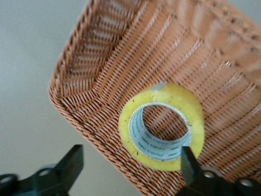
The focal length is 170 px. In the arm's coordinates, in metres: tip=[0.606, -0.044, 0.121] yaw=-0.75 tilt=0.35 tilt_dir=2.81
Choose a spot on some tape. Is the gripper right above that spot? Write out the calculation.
Tape: at (161, 126)
Where the gripper would land: (160, 113)
Error right in the image ≈ 0.002 m
Error up in the image ≈ -0.023 m
Image right, in the arm's axes = (cos(yaw), sin(yaw)) = (cos(-0.75), sin(-0.75)) = (0.732, -0.682)
Image up, in the arm's axes = (-sin(yaw), cos(yaw)) = (0.682, 0.732)
Move = error right * image right + error up * image up = 0.002 * (0.732, -0.682) + (-0.023) * (0.682, 0.732) = (-0.014, -0.018) m
Goal = tip + move = (0.606, -0.044) + (-0.014, -0.018) = (0.592, -0.062) m
Length of the move = sqrt((-0.014)^2 + (-0.018)^2) = 0.023 m
Lined up (within 0.02 m)? 0.023 >= 0.02, so no
